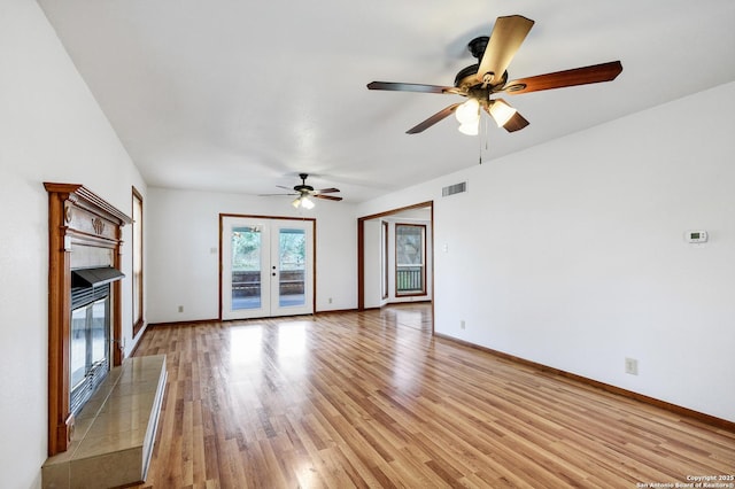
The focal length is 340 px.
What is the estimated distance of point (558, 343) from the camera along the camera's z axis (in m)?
3.81

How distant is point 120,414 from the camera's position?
2.44 meters

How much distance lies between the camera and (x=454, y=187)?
17.5ft

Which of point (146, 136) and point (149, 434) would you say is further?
point (146, 136)

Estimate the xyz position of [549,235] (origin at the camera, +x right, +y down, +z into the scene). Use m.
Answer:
(2.09, -0.10, 3.93)

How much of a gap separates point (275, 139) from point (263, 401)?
2676 millimetres

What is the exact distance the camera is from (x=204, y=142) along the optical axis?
387 cm

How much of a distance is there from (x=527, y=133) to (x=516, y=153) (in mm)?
685

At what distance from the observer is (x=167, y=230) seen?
6543 millimetres

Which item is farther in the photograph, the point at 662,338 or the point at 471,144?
the point at 471,144

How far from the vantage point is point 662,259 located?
118 inches

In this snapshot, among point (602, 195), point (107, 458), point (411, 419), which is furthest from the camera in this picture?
point (602, 195)

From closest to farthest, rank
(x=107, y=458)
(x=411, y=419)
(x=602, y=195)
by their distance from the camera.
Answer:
(x=107, y=458), (x=411, y=419), (x=602, y=195)

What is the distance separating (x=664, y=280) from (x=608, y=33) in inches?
85.9

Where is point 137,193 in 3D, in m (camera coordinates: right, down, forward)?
(-3.39, -0.75, 5.04)

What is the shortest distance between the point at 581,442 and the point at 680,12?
2739 millimetres

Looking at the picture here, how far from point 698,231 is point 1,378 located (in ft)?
14.8

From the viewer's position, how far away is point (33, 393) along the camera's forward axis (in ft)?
5.72

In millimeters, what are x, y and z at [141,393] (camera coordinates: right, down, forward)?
(-1877, 1237, 2842)

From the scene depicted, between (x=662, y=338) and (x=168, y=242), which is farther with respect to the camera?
(x=168, y=242)

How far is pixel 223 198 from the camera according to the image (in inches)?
276

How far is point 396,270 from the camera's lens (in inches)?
370

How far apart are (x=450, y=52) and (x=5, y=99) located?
7.54ft
